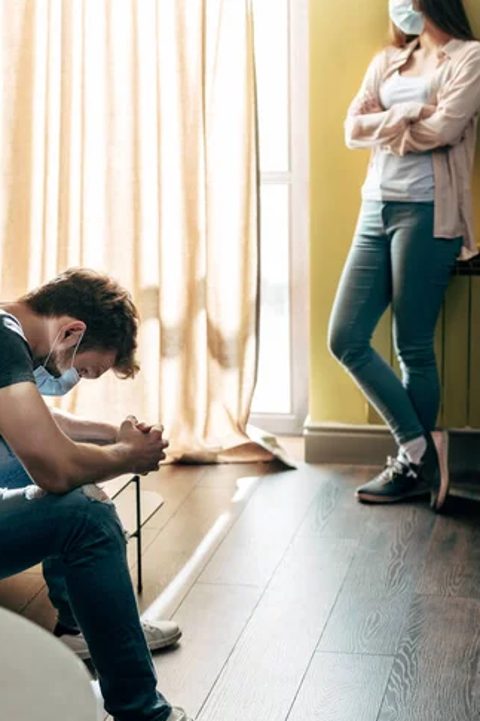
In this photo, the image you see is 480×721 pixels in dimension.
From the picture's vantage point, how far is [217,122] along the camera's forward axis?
3892mm

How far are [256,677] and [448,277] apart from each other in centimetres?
149

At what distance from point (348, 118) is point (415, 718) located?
186cm

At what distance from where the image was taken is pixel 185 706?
7.92 feet

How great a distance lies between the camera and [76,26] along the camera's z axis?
3872mm

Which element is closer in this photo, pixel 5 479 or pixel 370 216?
pixel 5 479

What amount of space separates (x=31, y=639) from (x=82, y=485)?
91 centimetres

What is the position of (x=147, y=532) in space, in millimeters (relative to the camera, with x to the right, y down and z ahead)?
(-246, 460, 3421)

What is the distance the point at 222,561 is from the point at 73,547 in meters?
1.21

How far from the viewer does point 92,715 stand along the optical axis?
106 cm

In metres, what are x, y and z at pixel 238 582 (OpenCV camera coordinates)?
(0.00, 0.53, 3.07)

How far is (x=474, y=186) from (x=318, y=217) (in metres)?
0.48

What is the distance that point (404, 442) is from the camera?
364cm

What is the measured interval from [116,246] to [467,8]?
1250 mm

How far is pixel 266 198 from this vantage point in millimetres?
4232

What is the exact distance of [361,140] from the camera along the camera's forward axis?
3602 mm

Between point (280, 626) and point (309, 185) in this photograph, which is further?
point (309, 185)

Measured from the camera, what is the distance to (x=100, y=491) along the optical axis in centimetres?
214

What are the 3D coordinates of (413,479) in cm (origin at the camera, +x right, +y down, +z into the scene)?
(49, 34, 365)

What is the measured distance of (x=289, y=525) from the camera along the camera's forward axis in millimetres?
3458

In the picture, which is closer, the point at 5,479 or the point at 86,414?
the point at 5,479
